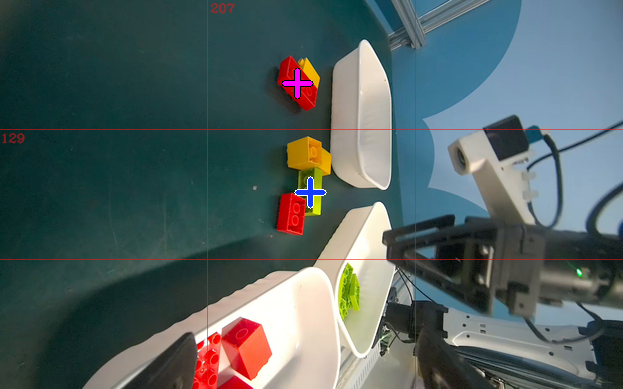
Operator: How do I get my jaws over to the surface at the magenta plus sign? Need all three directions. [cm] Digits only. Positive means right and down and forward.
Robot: -1.0, -10.1, +28.4
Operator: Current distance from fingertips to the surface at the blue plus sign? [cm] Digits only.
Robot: 23.4
